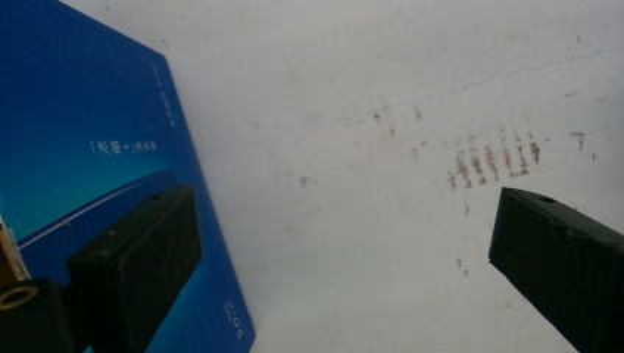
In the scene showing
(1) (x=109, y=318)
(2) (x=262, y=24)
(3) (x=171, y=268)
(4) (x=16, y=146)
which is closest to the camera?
(1) (x=109, y=318)

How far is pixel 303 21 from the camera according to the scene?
24.2cm

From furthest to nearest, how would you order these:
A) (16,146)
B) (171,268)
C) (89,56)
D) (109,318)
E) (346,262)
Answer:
(346,262) → (89,56) → (16,146) → (171,268) → (109,318)

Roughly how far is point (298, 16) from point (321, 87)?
56mm

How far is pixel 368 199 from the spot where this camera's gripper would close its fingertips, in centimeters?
14.9

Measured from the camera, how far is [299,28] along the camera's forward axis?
24.2 cm

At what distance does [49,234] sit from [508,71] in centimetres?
29.0

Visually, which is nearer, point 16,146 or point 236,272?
point 16,146

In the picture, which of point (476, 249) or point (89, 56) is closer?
point (89, 56)

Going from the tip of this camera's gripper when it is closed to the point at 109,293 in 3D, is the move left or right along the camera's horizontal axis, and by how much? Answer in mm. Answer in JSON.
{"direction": "left", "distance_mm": 47}

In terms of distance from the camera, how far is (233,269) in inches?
10.67

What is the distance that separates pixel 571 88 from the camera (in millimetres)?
237

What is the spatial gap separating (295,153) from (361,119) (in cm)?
5.8

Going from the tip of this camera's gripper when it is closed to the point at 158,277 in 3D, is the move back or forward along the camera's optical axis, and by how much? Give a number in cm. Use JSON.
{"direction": "back", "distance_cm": 4.1}

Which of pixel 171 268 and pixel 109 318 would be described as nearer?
pixel 109 318

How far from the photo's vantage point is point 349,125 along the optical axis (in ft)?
0.82

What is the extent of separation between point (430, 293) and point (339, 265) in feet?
0.26

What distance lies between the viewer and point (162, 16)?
0.25 metres

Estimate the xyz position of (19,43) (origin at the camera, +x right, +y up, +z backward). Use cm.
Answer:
(-11.2, 5.1, -12.2)

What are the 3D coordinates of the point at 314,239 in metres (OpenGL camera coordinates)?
(0.001, -0.051, -0.265)

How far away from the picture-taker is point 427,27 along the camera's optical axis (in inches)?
9.34

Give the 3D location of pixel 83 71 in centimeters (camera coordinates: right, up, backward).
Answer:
(-11.0, 5.1, -15.3)

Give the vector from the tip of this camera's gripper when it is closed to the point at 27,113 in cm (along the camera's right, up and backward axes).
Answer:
(-11.5, 3.1, -0.3)

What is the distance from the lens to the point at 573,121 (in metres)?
0.24

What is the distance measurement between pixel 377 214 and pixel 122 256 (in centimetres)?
21.8

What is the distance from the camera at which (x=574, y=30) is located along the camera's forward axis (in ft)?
0.76

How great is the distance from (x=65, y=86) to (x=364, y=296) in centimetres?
24.5
